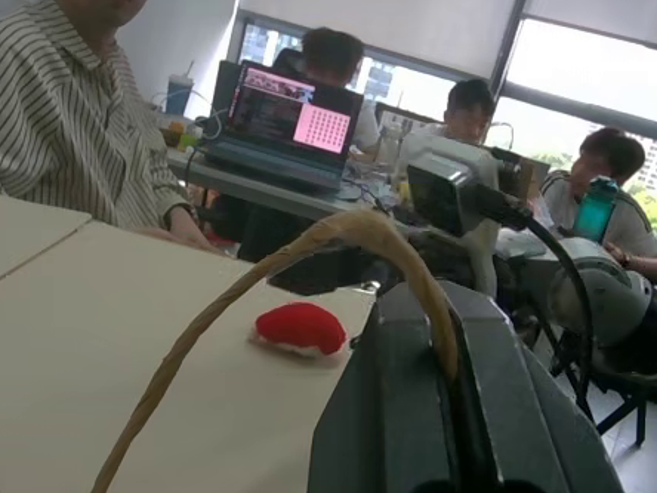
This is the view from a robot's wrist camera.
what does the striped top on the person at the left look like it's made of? woven fabric
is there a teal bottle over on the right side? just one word yes
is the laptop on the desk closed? no, it's open
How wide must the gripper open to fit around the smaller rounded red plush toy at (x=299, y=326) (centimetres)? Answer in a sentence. A gripper closing on the smaller rounded red plush toy at (x=299, y=326) needs an opening of about 4.8 cm.
